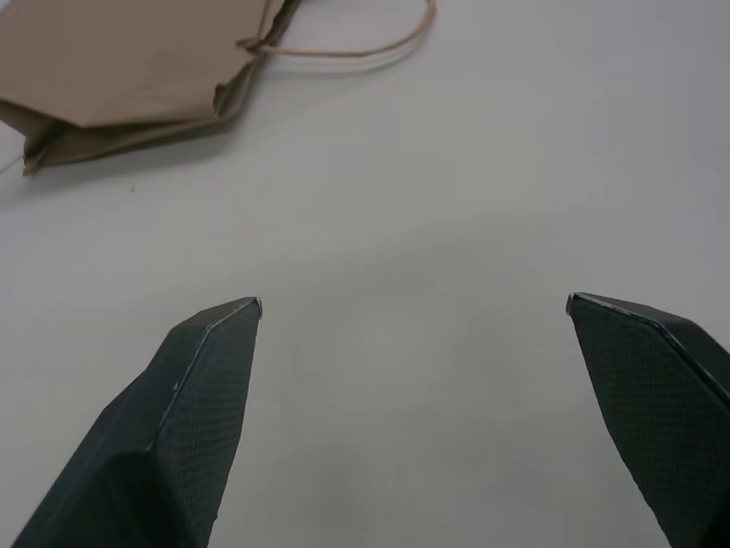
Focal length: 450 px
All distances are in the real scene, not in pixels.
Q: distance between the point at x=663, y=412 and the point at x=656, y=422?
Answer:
0.3 cm
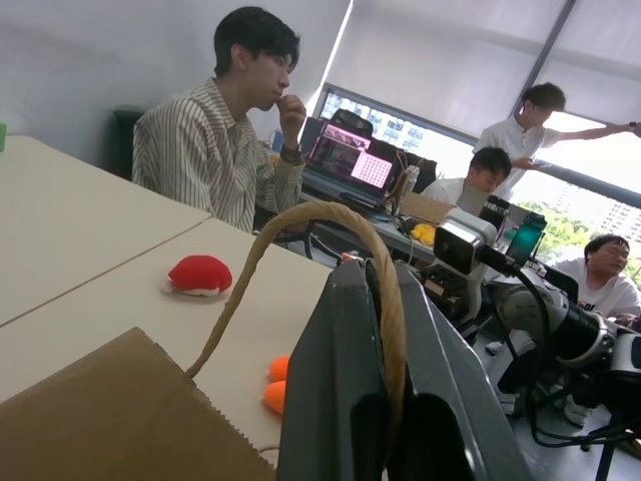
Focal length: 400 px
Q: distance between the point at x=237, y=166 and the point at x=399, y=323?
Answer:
109.4 cm
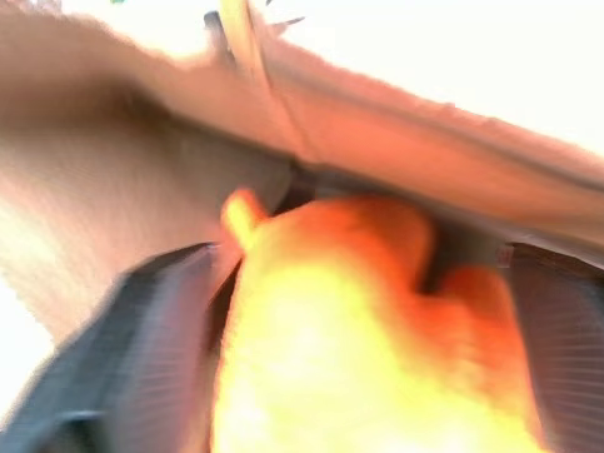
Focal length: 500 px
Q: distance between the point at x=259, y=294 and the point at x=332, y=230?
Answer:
2.1 cm
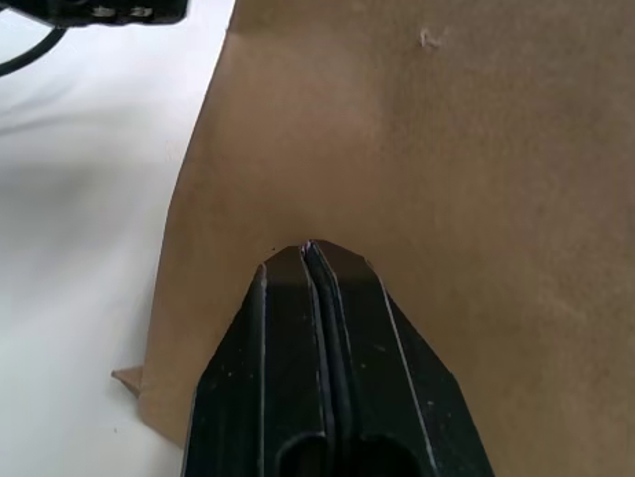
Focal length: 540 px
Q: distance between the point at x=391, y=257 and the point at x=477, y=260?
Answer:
1.4 cm
